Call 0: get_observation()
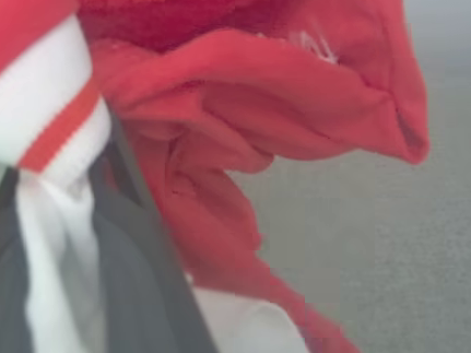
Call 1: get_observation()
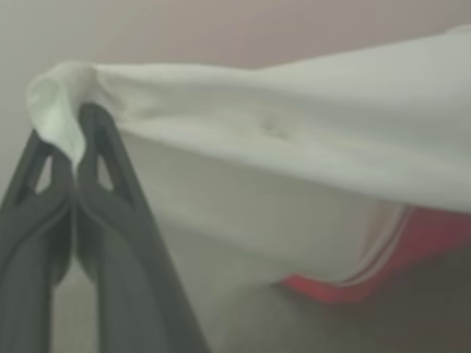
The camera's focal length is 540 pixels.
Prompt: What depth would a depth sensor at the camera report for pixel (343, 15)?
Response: 442 millimetres.

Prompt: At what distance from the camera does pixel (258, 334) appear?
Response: 257 millimetres.

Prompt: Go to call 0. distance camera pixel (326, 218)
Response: 362 millimetres.

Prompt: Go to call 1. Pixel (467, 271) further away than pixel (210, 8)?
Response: No.

